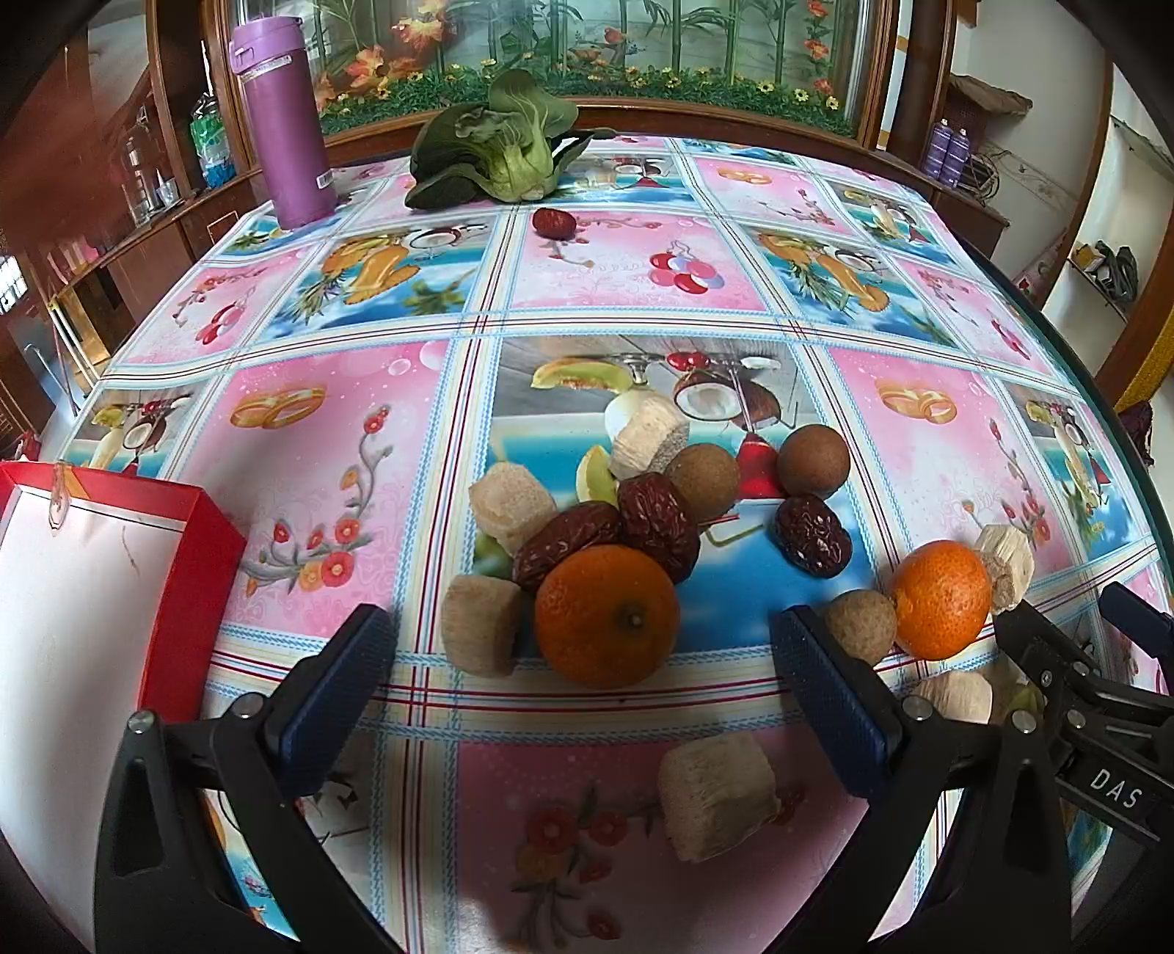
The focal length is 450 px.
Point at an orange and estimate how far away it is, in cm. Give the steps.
Location: (606, 615)
Endpoints: (534, 616), (679, 616)
Size in pixels = 679 − 534 = 145 px
Real size ≈ 3.0 cm
Distance from the camera = focal length × real size ÷ size in pixels = 450 × 3.0 ÷ 145 = 9.3 cm
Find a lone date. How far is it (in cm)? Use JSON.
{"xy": [555, 222], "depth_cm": 23.3}
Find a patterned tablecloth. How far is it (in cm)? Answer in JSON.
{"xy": [353, 470], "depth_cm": 13.9}
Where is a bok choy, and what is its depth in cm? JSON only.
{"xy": [507, 147], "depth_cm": 23.1}
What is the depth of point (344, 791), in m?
0.082
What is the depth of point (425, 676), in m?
0.102
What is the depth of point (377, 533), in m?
0.126
